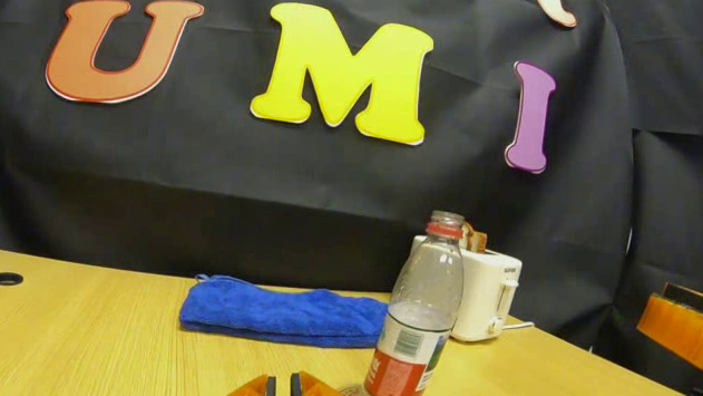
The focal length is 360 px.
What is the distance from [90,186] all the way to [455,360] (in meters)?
0.682

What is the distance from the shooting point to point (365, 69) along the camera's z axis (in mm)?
676

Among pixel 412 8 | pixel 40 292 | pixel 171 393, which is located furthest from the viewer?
pixel 412 8

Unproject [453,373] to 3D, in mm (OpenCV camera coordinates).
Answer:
(148, 257, 406)

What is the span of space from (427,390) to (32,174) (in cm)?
75.2

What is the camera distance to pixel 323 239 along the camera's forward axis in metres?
0.651

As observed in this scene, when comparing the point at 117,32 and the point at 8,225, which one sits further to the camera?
the point at 117,32

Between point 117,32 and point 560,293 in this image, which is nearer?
point 117,32

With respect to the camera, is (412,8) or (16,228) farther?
(412,8)

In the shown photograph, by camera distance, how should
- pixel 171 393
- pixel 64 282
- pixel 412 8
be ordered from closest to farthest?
pixel 171 393 < pixel 64 282 < pixel 412 8

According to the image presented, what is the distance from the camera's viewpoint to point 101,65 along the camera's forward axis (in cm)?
51.1

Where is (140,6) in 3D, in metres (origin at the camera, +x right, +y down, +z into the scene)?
(-0.411, -0.480, 0.544)

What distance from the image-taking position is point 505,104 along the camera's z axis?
0.765 meters

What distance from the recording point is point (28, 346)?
210mm

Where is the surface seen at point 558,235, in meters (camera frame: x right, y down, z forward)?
(0.533, 0.092, 0.784)

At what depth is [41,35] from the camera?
446 mm

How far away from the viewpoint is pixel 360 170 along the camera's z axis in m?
0.671

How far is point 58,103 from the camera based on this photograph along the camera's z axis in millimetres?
472

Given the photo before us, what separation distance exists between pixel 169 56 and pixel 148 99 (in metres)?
0.111

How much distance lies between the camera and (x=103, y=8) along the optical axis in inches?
20.06

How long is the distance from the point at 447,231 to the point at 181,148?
19.34 inches

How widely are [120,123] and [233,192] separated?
10.17 inches

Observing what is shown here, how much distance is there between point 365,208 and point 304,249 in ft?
0.479
